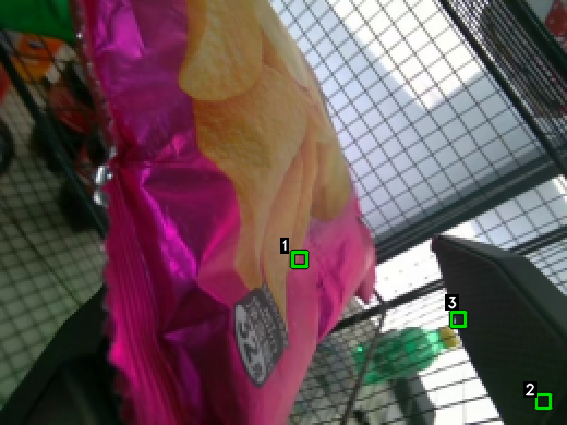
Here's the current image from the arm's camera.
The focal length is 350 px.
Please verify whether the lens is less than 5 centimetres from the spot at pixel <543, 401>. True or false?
False
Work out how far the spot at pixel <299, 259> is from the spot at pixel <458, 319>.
4.5 centimetres
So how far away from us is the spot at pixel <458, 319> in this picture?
9.2 centimetres
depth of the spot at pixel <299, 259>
9.5 centimetres
